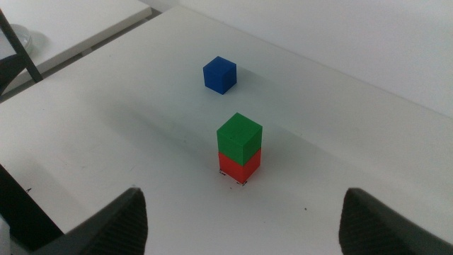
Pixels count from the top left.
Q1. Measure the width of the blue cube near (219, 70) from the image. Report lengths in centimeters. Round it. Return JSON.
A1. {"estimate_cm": 8}

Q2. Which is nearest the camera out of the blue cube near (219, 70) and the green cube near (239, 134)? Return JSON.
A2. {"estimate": "green cube"}

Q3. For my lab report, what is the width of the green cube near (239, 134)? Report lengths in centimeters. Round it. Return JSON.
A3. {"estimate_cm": 7}

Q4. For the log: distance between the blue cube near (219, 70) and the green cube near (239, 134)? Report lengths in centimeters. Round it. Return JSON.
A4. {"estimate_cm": 23}

